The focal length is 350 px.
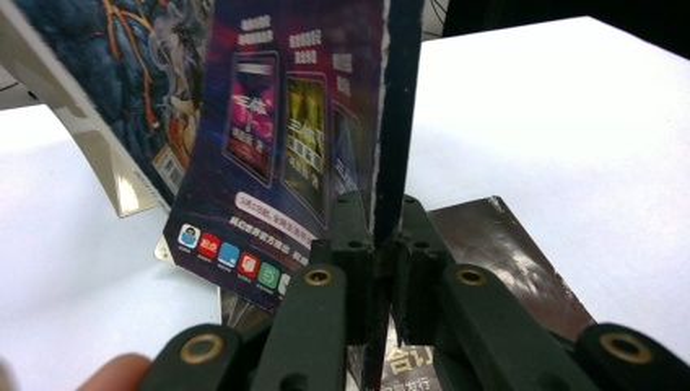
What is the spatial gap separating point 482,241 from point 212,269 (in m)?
0.18

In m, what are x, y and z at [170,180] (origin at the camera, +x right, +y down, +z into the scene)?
(-0.108, -0.010, 0.219)

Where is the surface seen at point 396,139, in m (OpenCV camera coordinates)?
(0.011, -0.012, 0.077)

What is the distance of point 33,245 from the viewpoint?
24.2 cm

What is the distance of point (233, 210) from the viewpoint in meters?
0.20

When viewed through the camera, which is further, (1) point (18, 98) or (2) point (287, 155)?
(1) point (18, 98)

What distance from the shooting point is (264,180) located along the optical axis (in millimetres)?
182

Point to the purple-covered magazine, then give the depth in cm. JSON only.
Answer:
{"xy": [279, 137], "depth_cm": 16.8}

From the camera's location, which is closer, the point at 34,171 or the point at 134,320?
the point at 134,320

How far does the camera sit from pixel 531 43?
471mm

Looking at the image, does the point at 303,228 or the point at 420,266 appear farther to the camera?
the point at 303,228

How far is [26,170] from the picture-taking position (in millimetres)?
297

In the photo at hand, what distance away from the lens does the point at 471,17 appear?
56.82 inches

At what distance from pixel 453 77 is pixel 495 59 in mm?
79

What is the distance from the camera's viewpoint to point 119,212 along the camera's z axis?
0.859 ft

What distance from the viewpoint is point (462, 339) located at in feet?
0.20

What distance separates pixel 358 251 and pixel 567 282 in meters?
0.21

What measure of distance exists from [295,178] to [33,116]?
0.35 m
